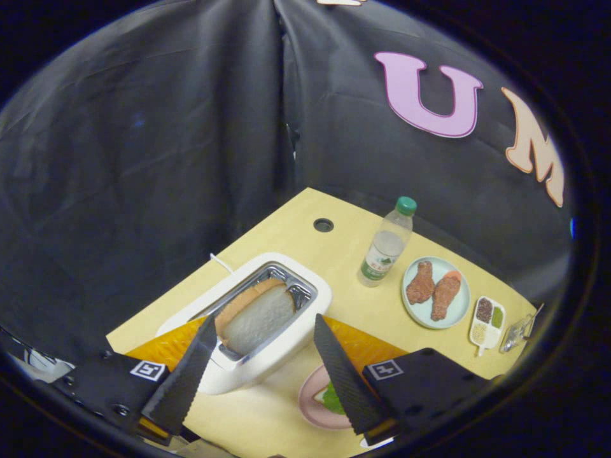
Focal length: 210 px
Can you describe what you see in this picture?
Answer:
My two gripper fingers are over a light wooden table holding a white toaster with bread in its slot, a clear bottle with a green cap, plates of food and a small divided dish, with dark curtains and large letters behind.
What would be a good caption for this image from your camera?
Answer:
A robot gripper reaches toward a white toaster on a table set with food.
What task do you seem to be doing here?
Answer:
Probably handling bread at the toaster.
Let me know the depth of the toaster at (279, 358). Roughly is fine. Reply in plain English.
Answer:
The toaster at (279, 358) appears at a camera distance of 0.17 meters.
What depth does the camera see the spot at pixel (290, 129) at? Roughly is fine. Reply in plain English.
Answer:
From the viewpoint of this photo, the spot at pixel (290, 129) is 0.61 meters away.
